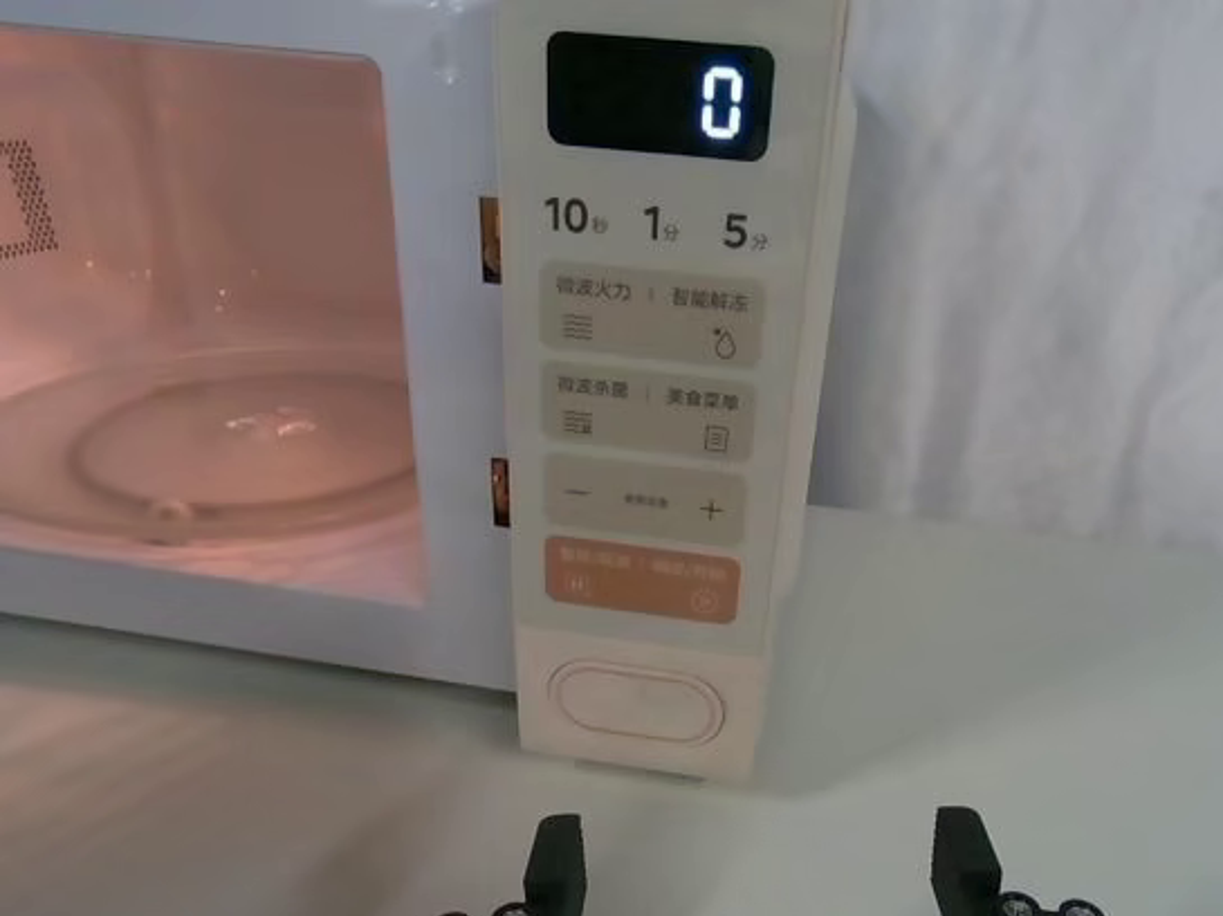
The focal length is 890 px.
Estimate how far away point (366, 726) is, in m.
0.322
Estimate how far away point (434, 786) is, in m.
0.300
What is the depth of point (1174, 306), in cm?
51.1
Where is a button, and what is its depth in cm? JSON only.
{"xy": [624, 701], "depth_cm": 28.4}
